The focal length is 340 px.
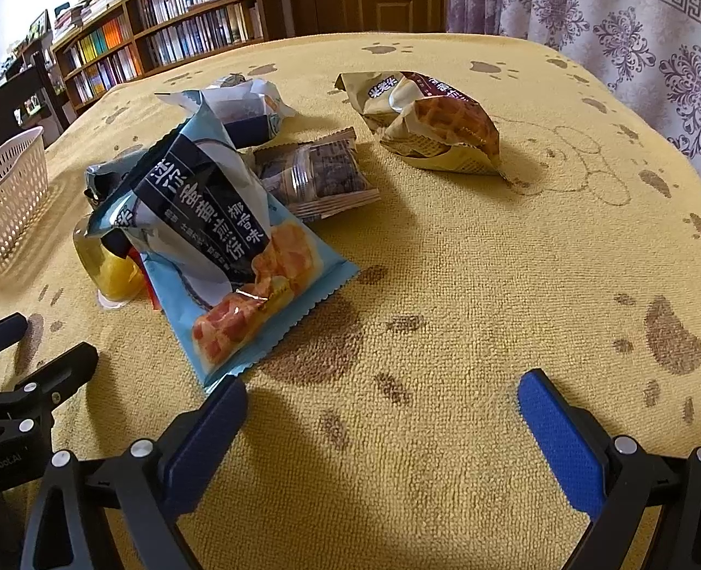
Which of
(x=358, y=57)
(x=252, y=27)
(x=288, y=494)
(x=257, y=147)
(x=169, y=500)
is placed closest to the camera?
(x=169, y=500)

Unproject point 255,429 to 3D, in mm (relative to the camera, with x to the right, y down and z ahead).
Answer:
(-35, 51, 108)

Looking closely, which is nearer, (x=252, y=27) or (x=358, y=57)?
(x=358, y=57)

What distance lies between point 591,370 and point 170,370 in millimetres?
170

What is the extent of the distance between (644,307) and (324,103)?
26.4 cm

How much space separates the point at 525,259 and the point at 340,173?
3.76 inches

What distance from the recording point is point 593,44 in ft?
1.188

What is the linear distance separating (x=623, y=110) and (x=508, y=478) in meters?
0.373

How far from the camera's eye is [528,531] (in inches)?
2.92

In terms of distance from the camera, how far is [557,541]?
6.9 cm

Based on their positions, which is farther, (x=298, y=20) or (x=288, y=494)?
(x=298, y=20)

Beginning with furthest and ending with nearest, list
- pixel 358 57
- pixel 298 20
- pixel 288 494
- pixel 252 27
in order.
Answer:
pixel 298 20 > pixel 252 27 > pixel 358 57 > pixel 288 494

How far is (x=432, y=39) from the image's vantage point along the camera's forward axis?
0.361m

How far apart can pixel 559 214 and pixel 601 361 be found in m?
0.083

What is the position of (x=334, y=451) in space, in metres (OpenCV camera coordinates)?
(-0.006, 0.055, 0.101)

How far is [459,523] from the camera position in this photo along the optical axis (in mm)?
81

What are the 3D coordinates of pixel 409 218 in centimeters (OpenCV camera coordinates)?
(2.8, -3.2, 15.7)

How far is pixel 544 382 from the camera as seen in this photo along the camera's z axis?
0.293 ft

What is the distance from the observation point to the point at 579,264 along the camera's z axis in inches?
5.11

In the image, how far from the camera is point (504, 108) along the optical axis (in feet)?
0.732

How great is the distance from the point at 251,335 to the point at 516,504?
0.110 metres

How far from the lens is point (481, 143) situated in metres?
0.148

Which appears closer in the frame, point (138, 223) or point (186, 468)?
point (186, 468)
